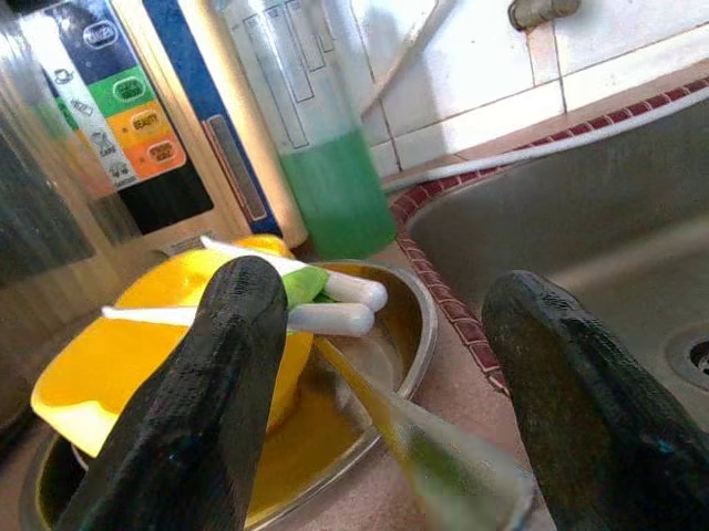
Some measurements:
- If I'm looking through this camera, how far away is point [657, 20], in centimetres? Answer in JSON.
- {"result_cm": 46.9}
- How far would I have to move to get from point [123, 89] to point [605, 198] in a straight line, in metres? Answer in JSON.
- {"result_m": 0.413}
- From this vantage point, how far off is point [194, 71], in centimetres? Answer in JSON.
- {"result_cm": 26.2}
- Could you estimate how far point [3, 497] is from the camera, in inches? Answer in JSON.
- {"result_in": 8.0}
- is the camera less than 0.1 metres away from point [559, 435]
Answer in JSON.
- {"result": true}
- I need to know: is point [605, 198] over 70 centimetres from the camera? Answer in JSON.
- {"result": false}
